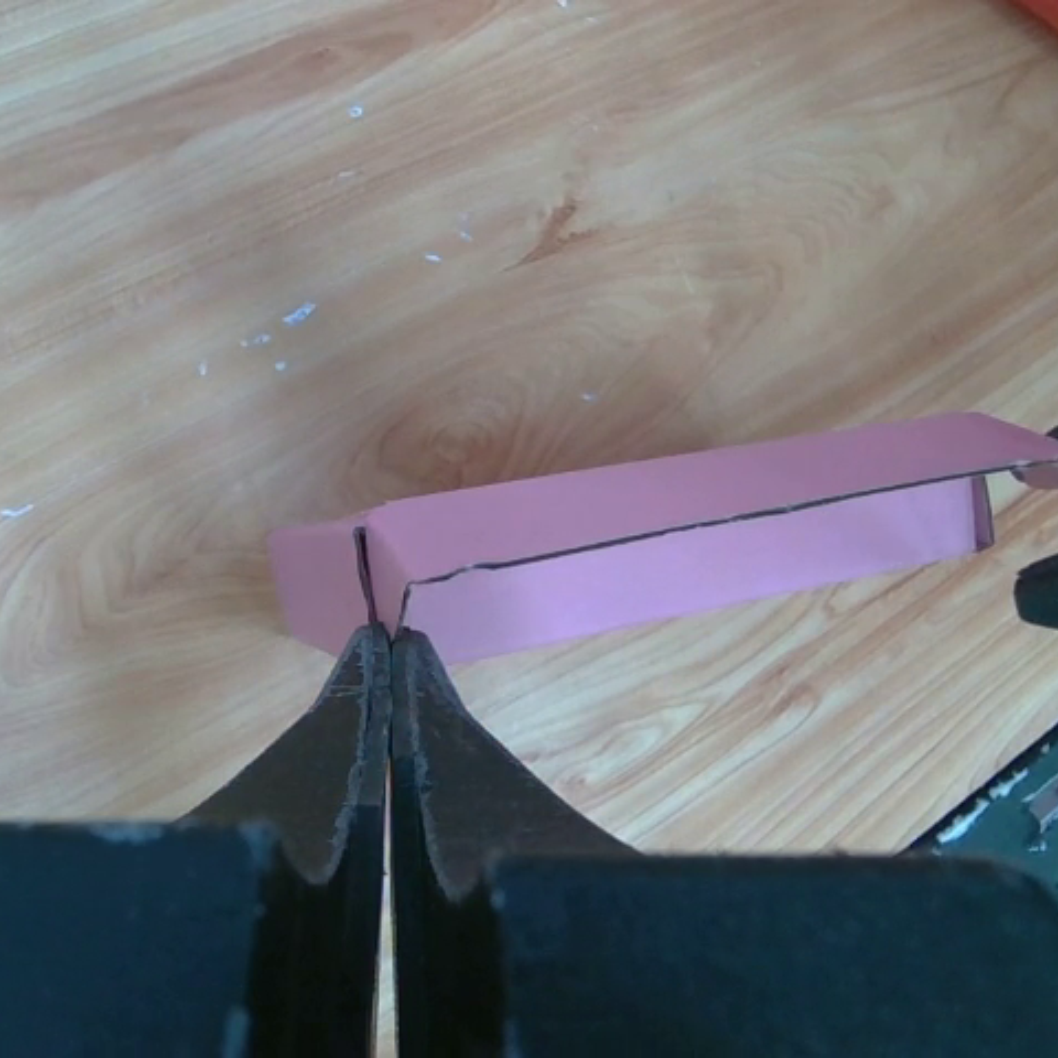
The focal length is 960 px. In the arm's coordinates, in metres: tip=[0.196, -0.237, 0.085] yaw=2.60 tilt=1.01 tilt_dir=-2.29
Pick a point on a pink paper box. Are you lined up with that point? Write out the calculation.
Pink paper box: pixel (547, 534)
Where the gripper would land if lowered straight down: (304, 641)
Error right in the picture ~ 0.021 m
Error up in the picture ~ 0.017 m
Picture right, in the arm's axes = (cos(yaw), sin(yaw)) = (cos(2.60), sin(2.60)) = (-0.857, 0.516)
Picture up, in the arm's axes = (-sin(yaw), cos(yaw)) = (-0.516, -0.857)
Move = error right * picture right + error up * picture up = 0.021 * (-0.857, 0.516) + 0.017 * (-0.516, -0.857) = (-0.027, -0.004) m
New position = tip + move = (0.196, -0.237) + (-0.027, -0.004) = (0.169, -0.241) m
Length of the move = sqrt((-0.027)**2 + (-0.004)**2) = 0.027 m
Lined up (within 0.02 m)? 0.027 >= 0.02, so no
